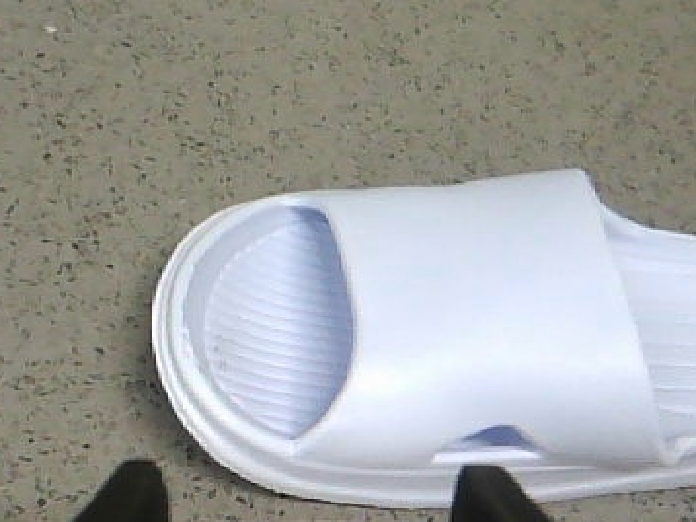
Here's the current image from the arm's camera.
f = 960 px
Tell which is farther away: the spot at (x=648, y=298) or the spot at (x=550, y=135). The spot at (x=550, y=135).
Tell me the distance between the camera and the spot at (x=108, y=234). 287 mm.
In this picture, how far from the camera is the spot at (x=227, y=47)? 345 mm.
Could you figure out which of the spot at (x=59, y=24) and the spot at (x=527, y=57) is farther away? The spot at (x=527, y=57).
